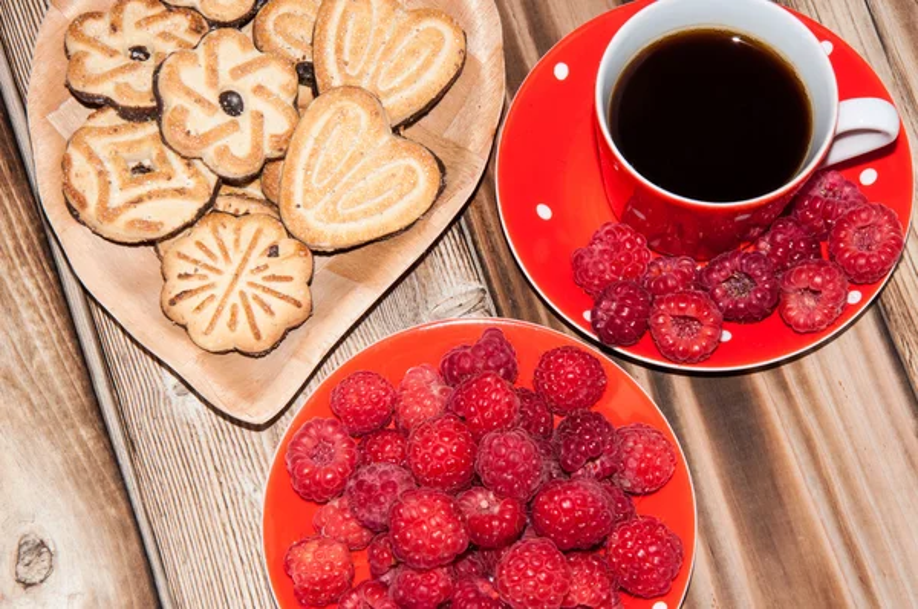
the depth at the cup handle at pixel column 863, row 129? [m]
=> about 0.475 m
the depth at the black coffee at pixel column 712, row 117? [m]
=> about 0.502 m
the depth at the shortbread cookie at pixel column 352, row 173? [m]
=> about 0.525 m
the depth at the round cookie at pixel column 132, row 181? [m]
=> about 0.528 m
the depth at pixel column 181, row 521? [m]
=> about 0.543 m
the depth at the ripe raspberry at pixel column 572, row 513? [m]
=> about 0.479 m
